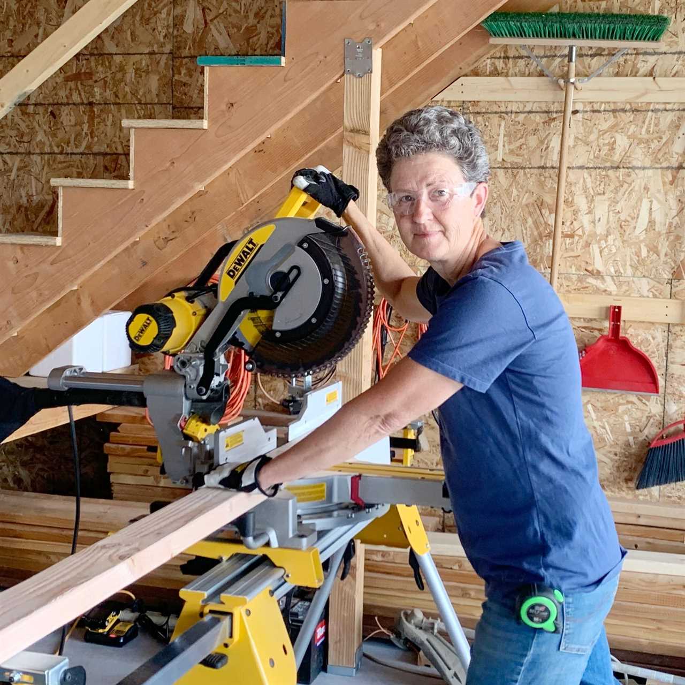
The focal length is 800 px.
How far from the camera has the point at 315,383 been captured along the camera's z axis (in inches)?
142

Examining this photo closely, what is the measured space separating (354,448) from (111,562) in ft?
1.67

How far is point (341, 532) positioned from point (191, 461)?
1.61 feet

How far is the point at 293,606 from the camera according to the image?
3.41 metres

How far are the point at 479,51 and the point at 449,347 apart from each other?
9.66 feet

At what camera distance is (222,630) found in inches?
61.9

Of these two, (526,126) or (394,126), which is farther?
(526,126)

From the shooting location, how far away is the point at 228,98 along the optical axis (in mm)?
2852

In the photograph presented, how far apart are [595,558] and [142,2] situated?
13.2 feet

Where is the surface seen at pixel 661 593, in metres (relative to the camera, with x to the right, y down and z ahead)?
(1.34, 1.05, 3.33)

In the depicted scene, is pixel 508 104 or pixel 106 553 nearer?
pixel 106 553

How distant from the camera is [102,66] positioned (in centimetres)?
456

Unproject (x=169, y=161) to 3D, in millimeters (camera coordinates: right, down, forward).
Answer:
(-632, -661, 2904)

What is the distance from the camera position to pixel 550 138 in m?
4.14

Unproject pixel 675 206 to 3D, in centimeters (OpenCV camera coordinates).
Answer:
(169, -69, 403)

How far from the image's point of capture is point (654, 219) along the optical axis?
4062 mm

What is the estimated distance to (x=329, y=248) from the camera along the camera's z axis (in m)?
1.85

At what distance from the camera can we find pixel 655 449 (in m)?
4.09

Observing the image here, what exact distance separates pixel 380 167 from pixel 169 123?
4.37ft

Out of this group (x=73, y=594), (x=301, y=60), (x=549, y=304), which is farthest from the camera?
(x=301, y=60)

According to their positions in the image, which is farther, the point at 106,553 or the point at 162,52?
the point at 162,52

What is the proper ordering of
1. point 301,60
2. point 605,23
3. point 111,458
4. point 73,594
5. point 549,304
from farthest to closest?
point 111,458
point 605,23
point 301,60
point 549,304
point 73,594

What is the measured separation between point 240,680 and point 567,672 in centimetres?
66
